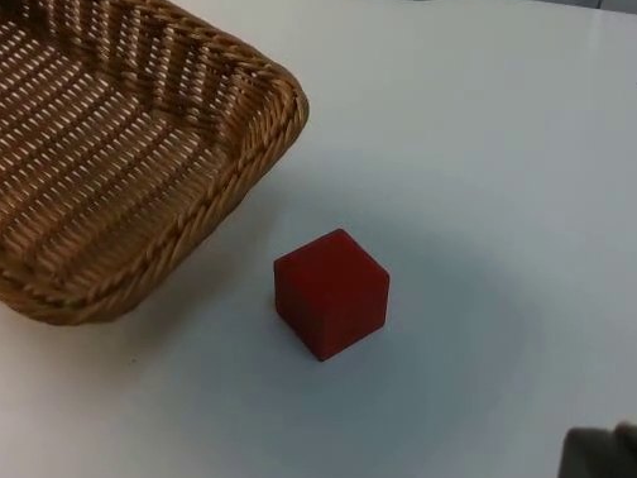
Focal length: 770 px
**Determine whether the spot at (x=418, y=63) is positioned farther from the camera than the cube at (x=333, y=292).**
Yes.

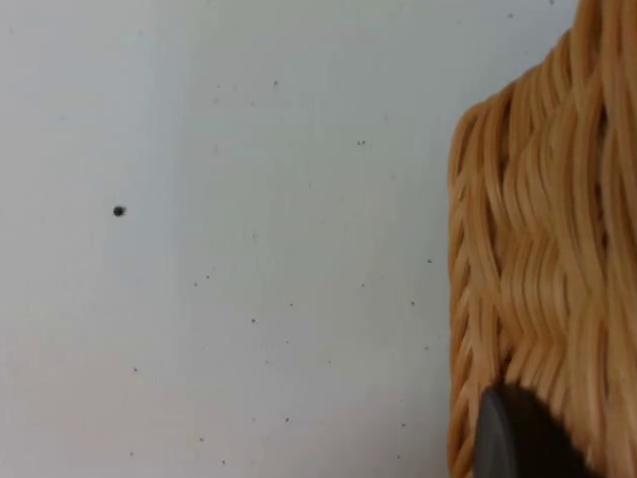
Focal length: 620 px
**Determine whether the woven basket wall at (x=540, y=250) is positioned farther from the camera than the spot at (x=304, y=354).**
No.

